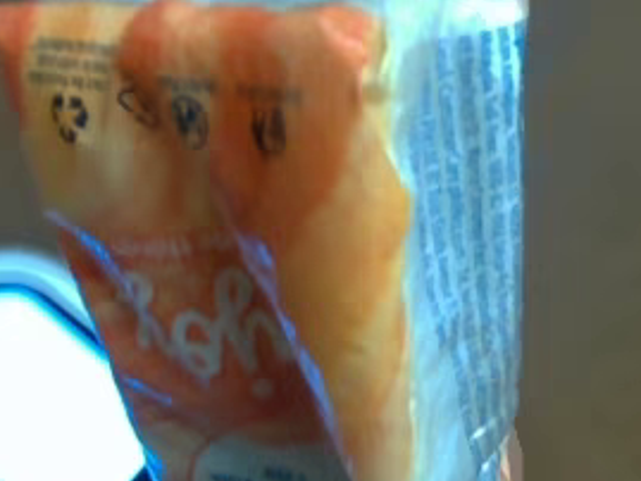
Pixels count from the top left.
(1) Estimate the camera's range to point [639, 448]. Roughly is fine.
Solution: ~23 cm
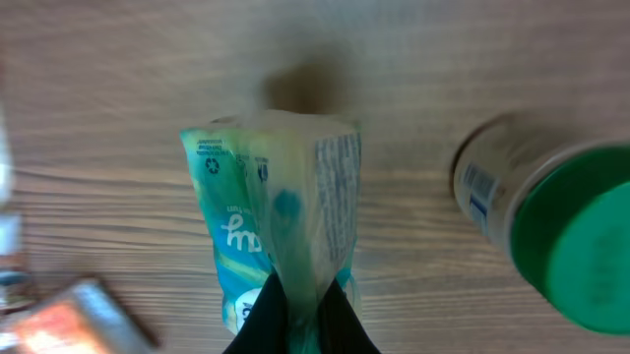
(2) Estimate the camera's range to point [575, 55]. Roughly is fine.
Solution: ~17 cm
